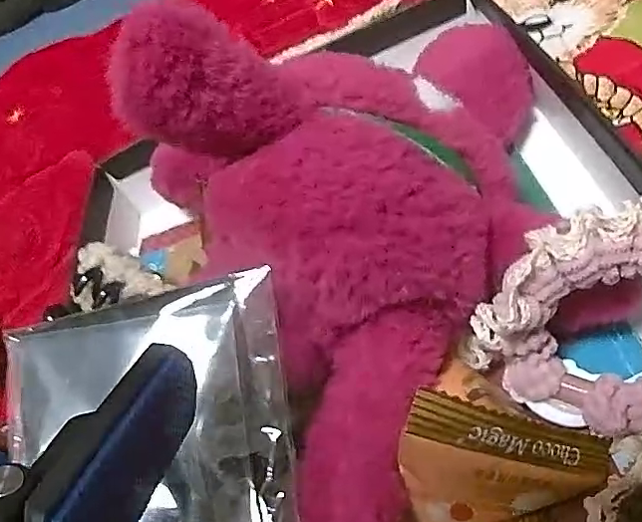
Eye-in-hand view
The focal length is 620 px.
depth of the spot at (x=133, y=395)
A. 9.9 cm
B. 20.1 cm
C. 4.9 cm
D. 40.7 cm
A.

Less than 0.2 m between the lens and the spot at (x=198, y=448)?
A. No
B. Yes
B.

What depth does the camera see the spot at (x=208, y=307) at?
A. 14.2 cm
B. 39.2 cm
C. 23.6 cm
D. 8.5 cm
A.

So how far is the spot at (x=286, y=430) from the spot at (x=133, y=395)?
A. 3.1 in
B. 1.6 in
B.

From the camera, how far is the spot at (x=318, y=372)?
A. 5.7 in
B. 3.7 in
A.

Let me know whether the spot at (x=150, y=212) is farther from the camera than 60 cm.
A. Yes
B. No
B.

